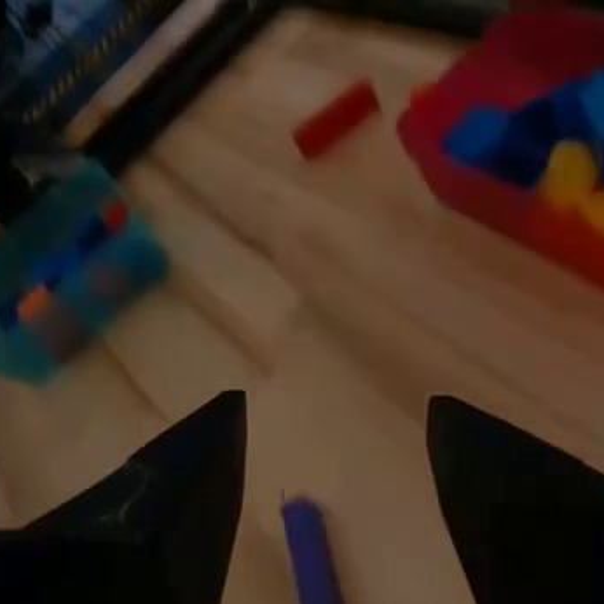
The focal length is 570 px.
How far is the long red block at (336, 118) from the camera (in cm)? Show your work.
True size ~ 7.7 cm
Edge pixels: (299, 148), (374, 90)
Apparent size = sqrt((374 - 299)**2 + (148 - 90)**2) = 95 px
Depth = focal length * true size / apparent size = 570 * 7.7 / 95 = 46.2 cm
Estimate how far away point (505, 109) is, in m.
0.370
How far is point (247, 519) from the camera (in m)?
0.345
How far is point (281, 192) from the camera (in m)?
0.478
